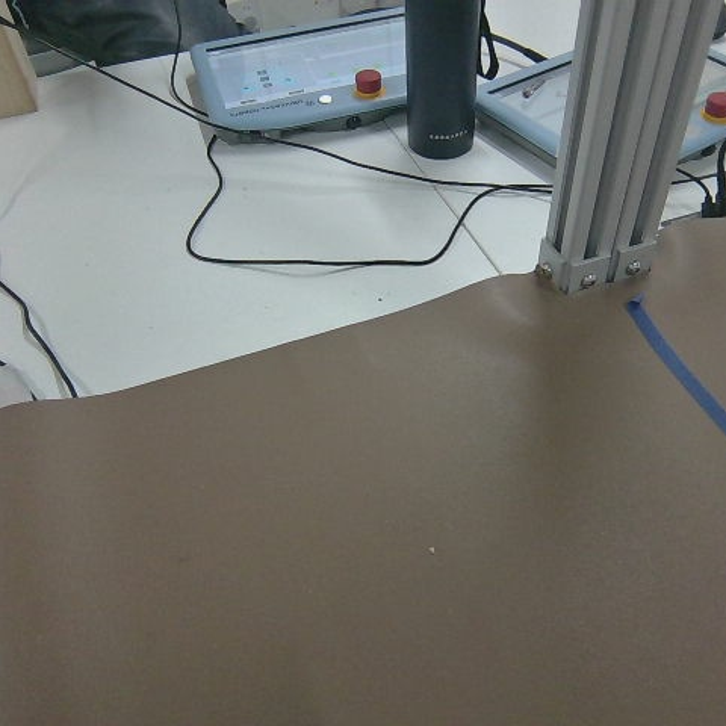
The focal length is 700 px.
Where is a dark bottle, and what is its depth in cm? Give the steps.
Location: (442, 26)
Edge pixels: (407, 79), (475, 79)
Size in pixels = 475 − 407 = 68 px
Physical size ≈ 6.7 cm
Distance = focal length × physical size ÷ size in pixels = 700 × 6.7 ÷ 68 = 69.0 cm
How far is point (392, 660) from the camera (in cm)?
29.1
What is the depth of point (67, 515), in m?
0.340
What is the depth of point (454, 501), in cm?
34.1
